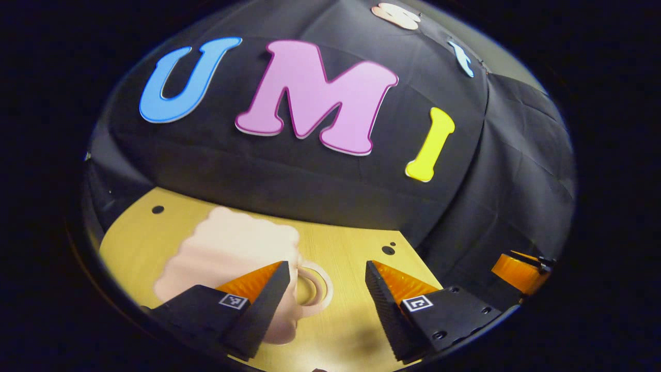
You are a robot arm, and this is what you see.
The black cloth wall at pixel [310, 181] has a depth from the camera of 48.7 centimeters.
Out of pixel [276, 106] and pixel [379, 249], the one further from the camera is pixel [379, 249].
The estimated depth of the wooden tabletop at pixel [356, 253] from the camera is 53.3 centimeters.
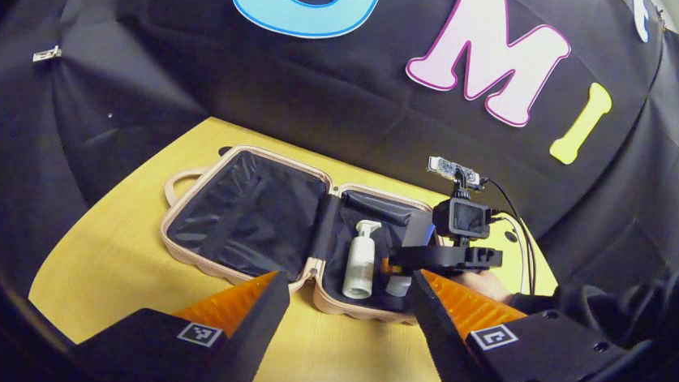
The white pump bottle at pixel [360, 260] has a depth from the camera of 43.0 centimeters.
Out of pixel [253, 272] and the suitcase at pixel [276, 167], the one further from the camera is the suitcase at pixel [276, 167].
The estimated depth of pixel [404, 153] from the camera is 65.8 centimeters.
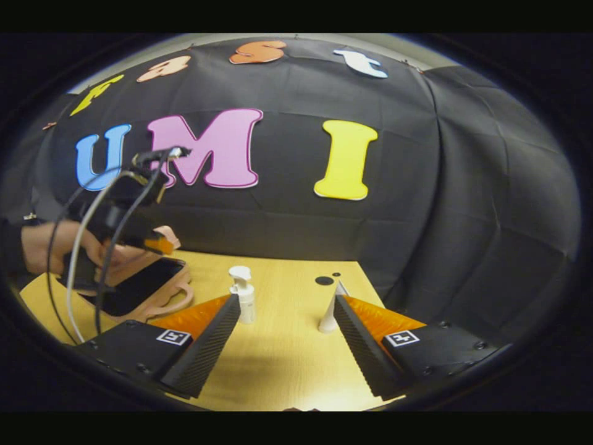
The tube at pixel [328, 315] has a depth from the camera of 29.2 centimeters.
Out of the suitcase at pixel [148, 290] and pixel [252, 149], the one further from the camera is pixel [252, 149].
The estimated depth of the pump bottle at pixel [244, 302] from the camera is 30.0 centimeters.
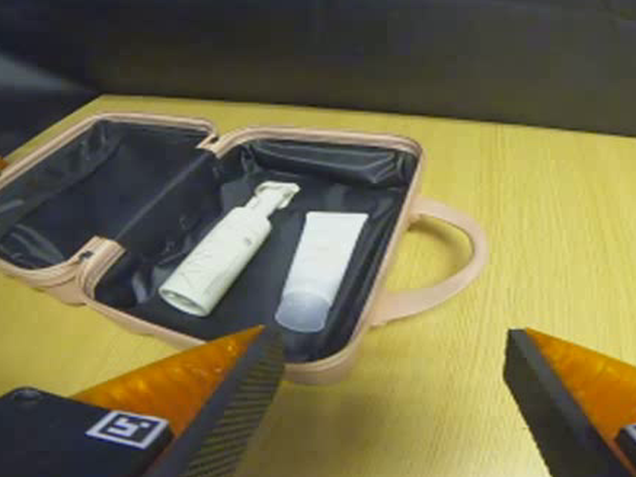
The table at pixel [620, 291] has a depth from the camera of 32.8 centimeters.
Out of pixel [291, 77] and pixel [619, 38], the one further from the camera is pixel [291, 77].
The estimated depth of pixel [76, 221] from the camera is 41.6 centimeters.
